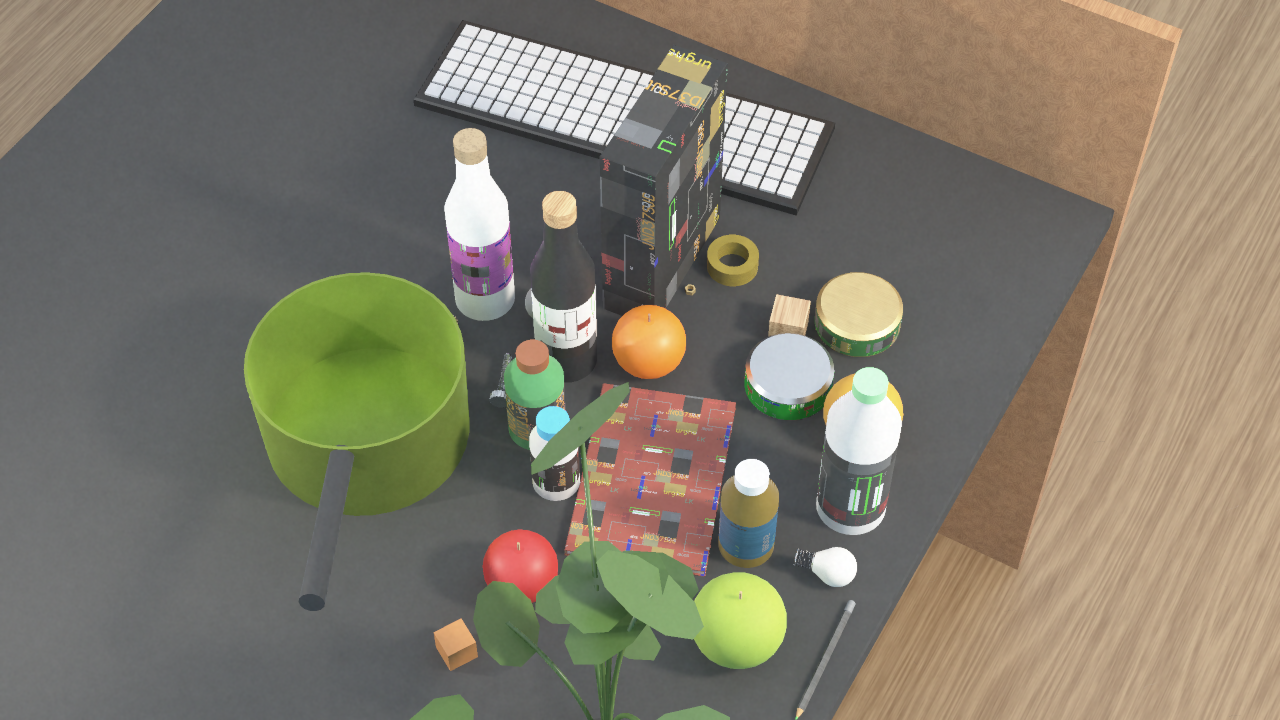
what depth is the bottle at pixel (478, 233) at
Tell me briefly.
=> Somewhere near 1.89 m.
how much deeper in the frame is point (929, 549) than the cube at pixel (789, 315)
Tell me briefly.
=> Point (929, 549) is farther by 0.73 m.
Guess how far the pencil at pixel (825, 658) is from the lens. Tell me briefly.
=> Depth: 1.77 m.
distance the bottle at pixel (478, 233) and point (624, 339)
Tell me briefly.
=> I'd say 0.17 m.
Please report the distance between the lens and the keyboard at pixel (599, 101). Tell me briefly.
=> Approximately 2.16 m.
